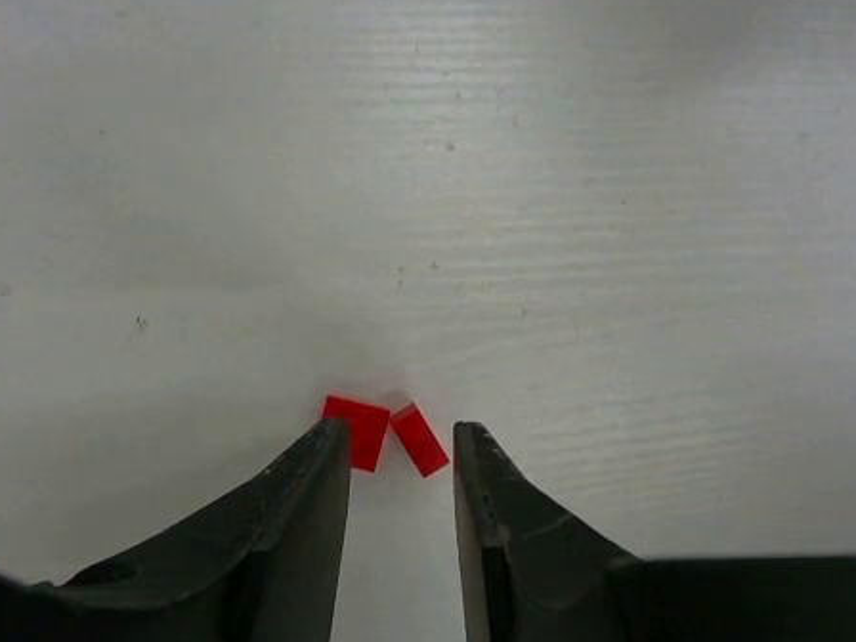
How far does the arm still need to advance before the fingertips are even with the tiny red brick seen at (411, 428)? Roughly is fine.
0.02m
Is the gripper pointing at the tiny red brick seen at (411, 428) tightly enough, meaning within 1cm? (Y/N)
N
